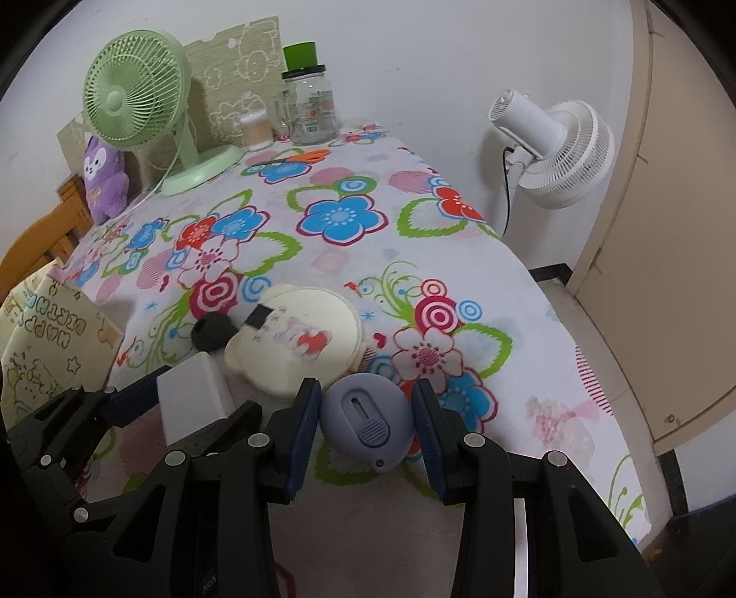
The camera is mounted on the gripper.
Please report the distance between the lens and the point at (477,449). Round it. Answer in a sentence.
It's about 7 cm away.
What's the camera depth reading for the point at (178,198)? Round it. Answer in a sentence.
I'd estimate 35 cm.
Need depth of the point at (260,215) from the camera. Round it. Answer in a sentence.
I'd estimate 27 cm.
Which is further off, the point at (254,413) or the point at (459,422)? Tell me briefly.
The point at (254,413).
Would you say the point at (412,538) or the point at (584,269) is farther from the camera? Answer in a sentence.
I'd go with the point at (584,269).
